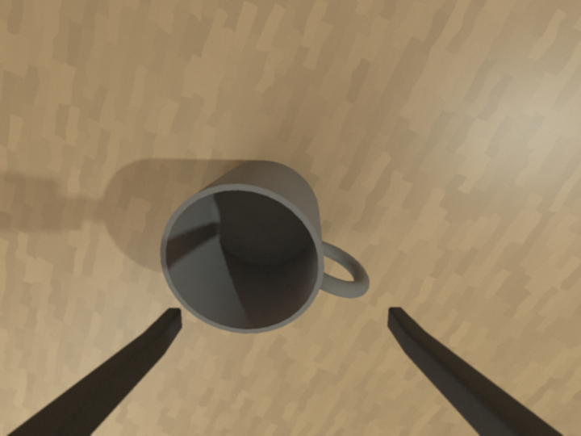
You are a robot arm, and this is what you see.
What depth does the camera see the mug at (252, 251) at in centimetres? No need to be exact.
25 cm
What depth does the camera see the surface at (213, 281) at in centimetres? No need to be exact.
20 cm
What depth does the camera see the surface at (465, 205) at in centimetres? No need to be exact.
23 cm
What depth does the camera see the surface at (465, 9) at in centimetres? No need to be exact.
19 cm
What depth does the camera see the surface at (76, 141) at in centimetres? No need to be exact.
23 cm
